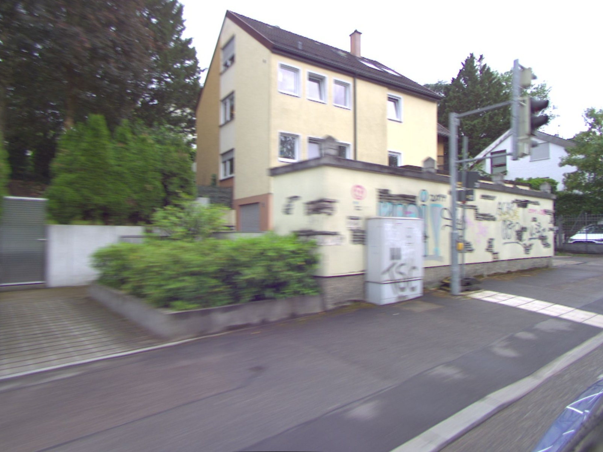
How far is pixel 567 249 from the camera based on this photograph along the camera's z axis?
20.5 m

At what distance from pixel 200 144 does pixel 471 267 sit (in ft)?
53.4

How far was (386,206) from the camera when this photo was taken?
23.0 ft

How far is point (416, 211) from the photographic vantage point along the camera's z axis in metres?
7.61

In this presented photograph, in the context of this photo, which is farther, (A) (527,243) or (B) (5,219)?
(A) (527,243)

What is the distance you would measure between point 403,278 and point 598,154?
77.5 feet

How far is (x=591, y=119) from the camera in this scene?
932 inches

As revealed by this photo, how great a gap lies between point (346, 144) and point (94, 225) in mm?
10821

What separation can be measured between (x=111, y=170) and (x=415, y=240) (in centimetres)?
778

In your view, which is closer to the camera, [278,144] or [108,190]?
[108,190]

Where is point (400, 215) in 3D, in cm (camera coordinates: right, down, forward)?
(175, -19, 675)

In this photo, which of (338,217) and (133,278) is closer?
(133,278)

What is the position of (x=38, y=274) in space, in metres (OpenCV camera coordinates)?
(-6.32, 1.13, 8.62)

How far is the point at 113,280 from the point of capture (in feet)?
21.5

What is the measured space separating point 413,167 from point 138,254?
523cm

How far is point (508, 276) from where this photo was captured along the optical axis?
331 inches

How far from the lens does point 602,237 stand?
20.1 meters

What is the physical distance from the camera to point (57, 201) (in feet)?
29.2

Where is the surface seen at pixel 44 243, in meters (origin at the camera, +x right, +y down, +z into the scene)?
(-6.22, 0.40, 8.70)

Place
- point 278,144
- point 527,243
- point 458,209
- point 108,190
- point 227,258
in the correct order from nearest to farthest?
1. point 227,258
2. point 458,209
3. point 108,190
4. point 527,243
5. point 278,144

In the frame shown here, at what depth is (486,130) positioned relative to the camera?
49.1 meters

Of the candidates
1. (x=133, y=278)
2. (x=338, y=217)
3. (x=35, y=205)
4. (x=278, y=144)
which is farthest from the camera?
(x=278, y=144)

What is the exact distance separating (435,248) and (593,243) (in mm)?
16520
